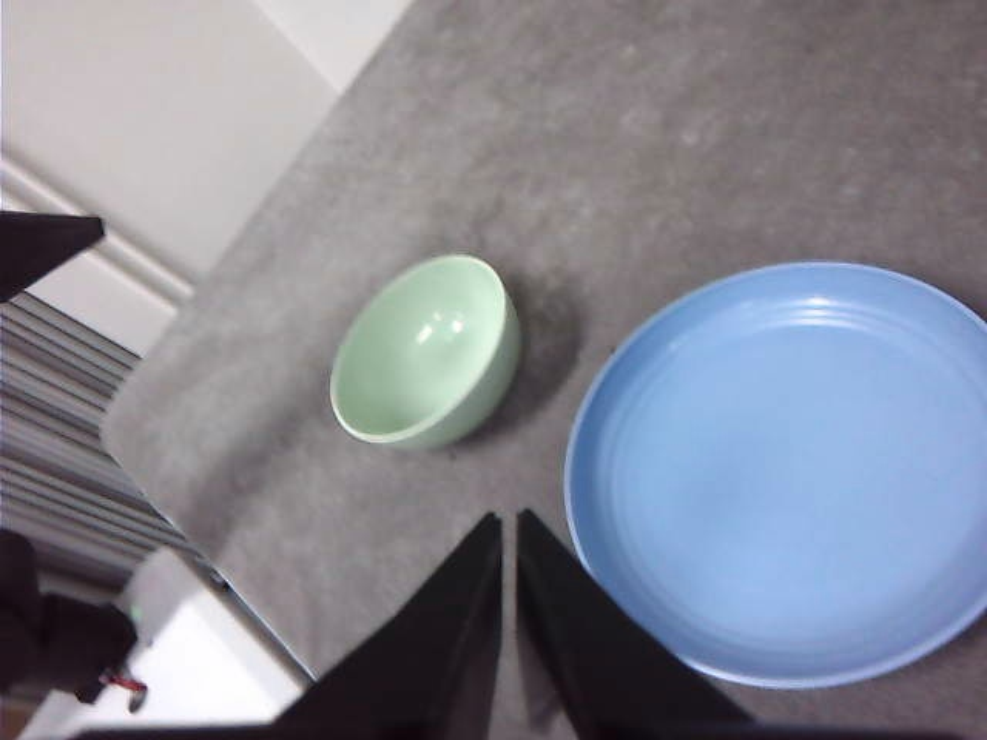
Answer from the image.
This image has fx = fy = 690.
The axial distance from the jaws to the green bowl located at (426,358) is 14.2 inches.
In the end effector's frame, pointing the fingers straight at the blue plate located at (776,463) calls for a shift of 4.9 inches to the right and 3.4 inches down.
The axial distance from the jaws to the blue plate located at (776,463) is 7.2 inches.
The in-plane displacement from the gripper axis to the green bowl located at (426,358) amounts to 2.2 inches to the left and 4.0 inches down.
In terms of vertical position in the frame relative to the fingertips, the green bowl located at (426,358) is further up.
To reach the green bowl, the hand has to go left.
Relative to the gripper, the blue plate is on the right.
